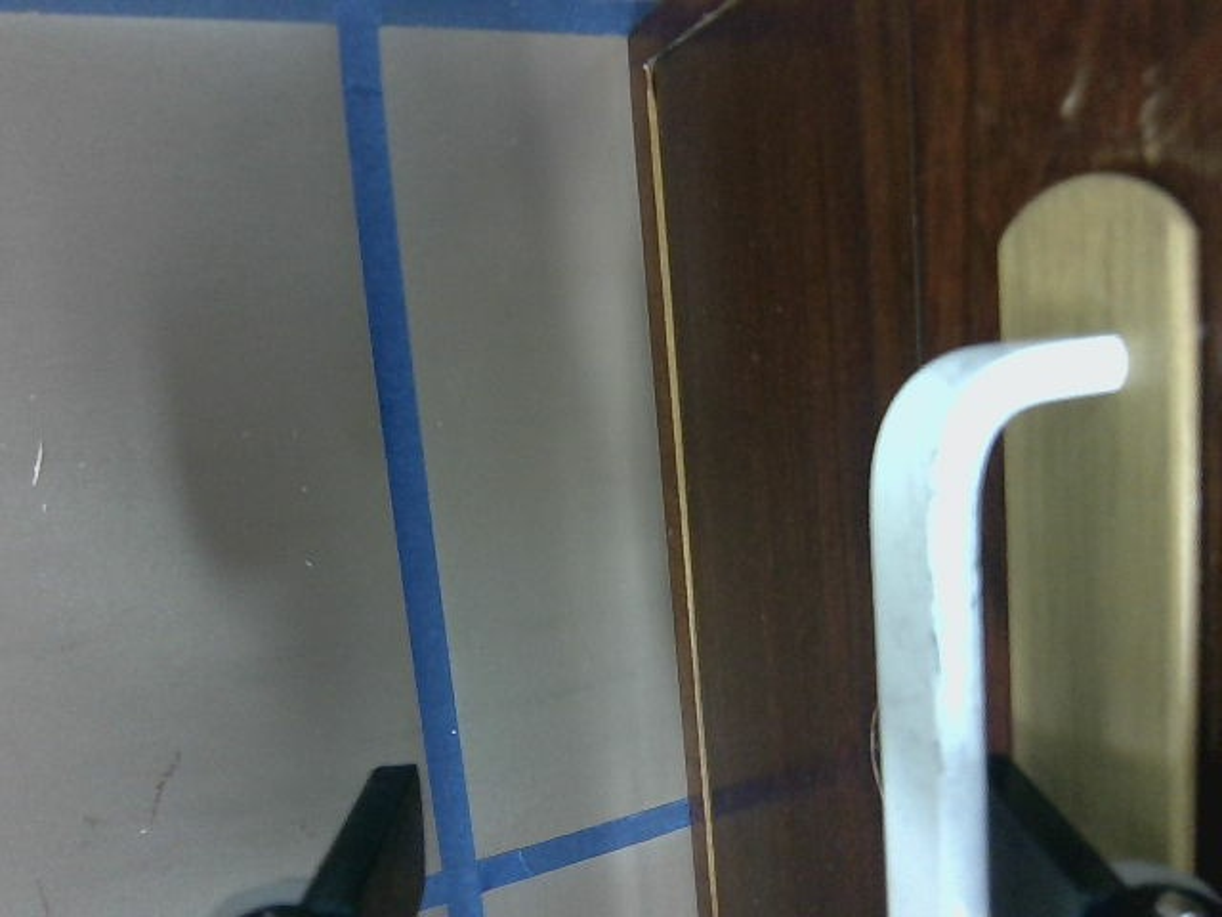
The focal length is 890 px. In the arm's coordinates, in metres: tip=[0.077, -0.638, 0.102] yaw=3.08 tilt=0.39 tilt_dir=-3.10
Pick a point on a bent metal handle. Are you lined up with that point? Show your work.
Bent metal handle: pixel (936, 574)
Where the gripper would land: (526, 638)
Offset right in the picture ≈ 0.009 m
Offset up in the picture ≈ 0.046 m
Picture right, in the arm's axes = (cos(yaw), sin(yaw)) = (cos(3.08), sin(3.08)) = (-0.998, 0.062)
Picture up, in the arm's axes = (-sin(yaw), cos(yaw)) = (-0.062, -0.998)
Move = offset right × picture right + offset up × picture up = 0.009 × (-0.998, 0.062) + 0.046 × (-0.062, -0.998) = (-0.012, -0.045) m
Goal = tip + move = (0.077, -0.638) + (-0.012, -0.045) = (0.065, -0.683) m
Distance to move = √((-0.012)² + (-0.045)²) = 0.047 m
Lined up (within 0.02 m)? 0.047 ≥ 0.02, so no
